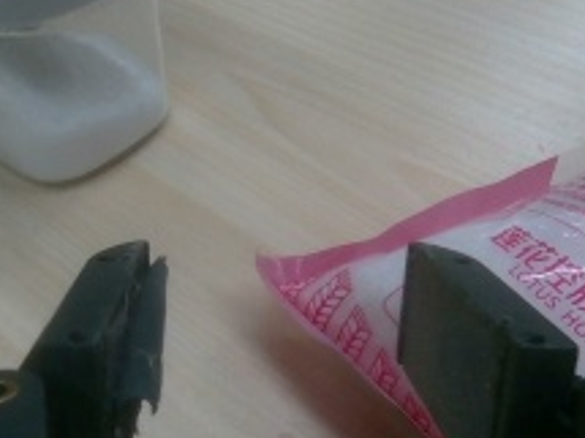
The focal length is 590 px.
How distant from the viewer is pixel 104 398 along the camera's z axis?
0.07m

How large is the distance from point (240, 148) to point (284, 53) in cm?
7.1

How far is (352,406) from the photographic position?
0.559ft

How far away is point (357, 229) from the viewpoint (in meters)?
0.21

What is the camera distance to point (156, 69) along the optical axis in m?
0.23

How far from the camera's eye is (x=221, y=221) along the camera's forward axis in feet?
0.70

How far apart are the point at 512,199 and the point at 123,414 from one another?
0.439ft

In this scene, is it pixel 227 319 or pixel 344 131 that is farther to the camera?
pixel 344 131

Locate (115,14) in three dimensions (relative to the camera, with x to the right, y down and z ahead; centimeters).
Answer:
(-5.7, -6.6, 18.8)

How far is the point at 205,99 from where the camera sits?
0.26 meters

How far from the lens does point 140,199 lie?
0.707 feet

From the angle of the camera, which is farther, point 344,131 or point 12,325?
point 344,131

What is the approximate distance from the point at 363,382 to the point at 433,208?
0.06 meters

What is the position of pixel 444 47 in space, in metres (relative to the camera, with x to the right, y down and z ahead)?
(0.072, -0.082, 0.297)

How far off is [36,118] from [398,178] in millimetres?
135

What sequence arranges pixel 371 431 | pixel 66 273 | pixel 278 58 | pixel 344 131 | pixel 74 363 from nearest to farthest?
pixel 74 363, pixel 371 431, pixel 66 273, pixel 344 131, pixel 278 58

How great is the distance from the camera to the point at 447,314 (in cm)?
8.7
